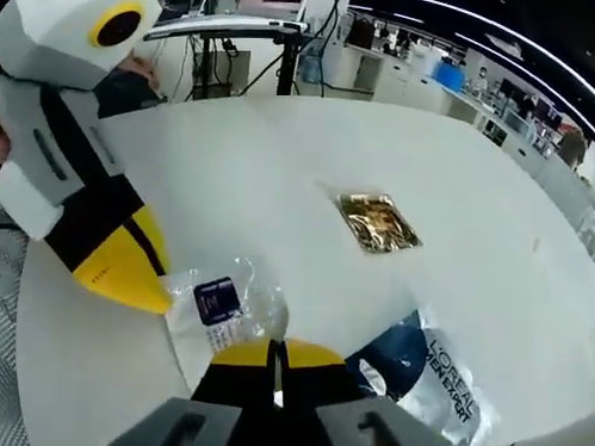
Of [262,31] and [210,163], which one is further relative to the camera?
[262,31]

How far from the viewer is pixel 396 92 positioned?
2.27 metres

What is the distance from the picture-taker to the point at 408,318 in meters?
0.14

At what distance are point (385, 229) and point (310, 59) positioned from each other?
141.94 inches

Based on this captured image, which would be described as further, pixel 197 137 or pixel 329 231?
pixel 197 137

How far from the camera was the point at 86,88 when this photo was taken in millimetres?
86

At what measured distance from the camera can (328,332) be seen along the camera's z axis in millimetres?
132

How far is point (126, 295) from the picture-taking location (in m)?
0.08

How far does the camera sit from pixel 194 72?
1.33 metres

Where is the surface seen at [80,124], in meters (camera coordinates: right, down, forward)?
(-0.109, -0.052, 0.084)

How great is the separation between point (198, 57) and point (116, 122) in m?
1.41

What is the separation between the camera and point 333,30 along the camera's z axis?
8.796ft

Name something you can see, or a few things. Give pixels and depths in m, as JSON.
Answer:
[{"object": "blue-and-white printed pouch", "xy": [432, 382], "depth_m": 0.113}, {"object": "flat gold foil packet", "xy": [378, 222], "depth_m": 0.207}, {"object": "dark label", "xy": [219, 304], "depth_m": 0.130}, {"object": "round white table", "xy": [258, 169], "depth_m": 0.226}]

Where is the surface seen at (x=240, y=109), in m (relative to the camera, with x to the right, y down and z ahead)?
(-0.079, -0.162, 0.324)

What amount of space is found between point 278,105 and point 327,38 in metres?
3.48

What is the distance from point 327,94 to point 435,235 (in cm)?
302.9

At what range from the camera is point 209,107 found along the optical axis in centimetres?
31.4

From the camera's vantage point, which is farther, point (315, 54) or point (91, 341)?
point (315, 54)
